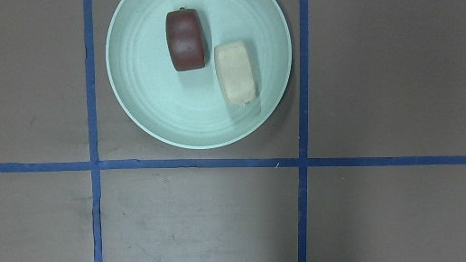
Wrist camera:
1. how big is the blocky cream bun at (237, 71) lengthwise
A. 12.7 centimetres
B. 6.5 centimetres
B. 6.5 centimetres
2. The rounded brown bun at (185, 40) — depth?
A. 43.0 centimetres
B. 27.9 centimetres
A. 43.0 centimetres
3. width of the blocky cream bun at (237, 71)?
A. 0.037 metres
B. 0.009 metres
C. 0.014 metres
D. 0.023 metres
A. 0.037 metres
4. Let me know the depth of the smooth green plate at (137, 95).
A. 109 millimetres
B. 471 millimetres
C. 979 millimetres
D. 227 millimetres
B. 471 millimetres
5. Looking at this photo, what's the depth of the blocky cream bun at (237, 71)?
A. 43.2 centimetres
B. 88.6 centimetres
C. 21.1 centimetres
A. 43.2 centimetres
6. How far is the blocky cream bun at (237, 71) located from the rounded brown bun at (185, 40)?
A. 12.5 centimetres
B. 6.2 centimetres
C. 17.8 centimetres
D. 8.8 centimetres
B. 6.2 centimetres
